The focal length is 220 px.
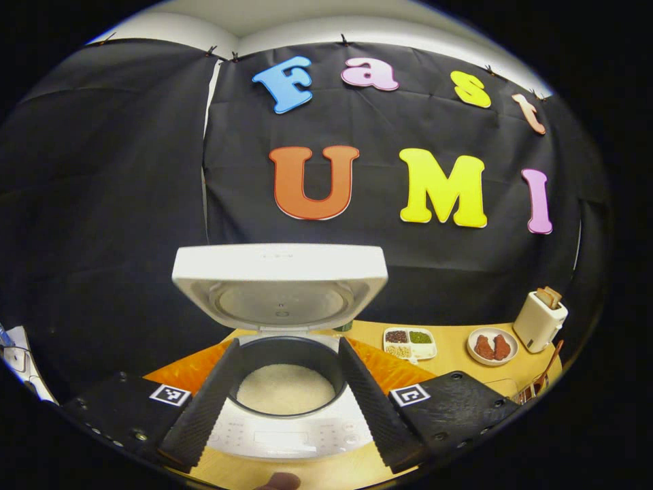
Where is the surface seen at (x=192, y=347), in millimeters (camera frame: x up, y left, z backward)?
(-470, 521, -653)

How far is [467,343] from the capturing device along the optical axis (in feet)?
1.469

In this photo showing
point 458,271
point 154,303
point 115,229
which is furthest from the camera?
point 458,271

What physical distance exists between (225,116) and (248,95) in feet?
0.460

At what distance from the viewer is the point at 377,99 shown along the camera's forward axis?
1.923 ft

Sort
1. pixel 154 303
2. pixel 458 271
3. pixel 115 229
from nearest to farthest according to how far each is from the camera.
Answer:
pixel 115 229 → pixel 154 303 → pixel 458 271

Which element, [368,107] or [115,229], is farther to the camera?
[368,107]

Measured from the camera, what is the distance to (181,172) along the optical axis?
1.914 feet

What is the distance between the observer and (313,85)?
0.607 metres

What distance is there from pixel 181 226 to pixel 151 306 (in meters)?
0.332

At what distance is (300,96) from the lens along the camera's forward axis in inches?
24.54

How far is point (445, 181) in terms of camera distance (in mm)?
615

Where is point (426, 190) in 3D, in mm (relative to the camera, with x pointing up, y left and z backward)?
(198, -330, -638)

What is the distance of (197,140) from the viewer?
0.613 meters

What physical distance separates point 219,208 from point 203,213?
0.208 ft

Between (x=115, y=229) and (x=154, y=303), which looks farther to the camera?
(x=154, y=303)

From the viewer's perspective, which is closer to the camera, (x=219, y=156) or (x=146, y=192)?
(x=146, y=192)

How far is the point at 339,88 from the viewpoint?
0.596m

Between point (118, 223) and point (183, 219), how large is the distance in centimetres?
24.6

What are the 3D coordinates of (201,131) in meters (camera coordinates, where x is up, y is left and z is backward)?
(0.497, 0.457, -0.616)

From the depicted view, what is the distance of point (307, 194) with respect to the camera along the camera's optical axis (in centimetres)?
71.4

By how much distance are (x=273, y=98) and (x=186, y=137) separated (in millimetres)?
370

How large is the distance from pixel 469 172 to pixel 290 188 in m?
0.629
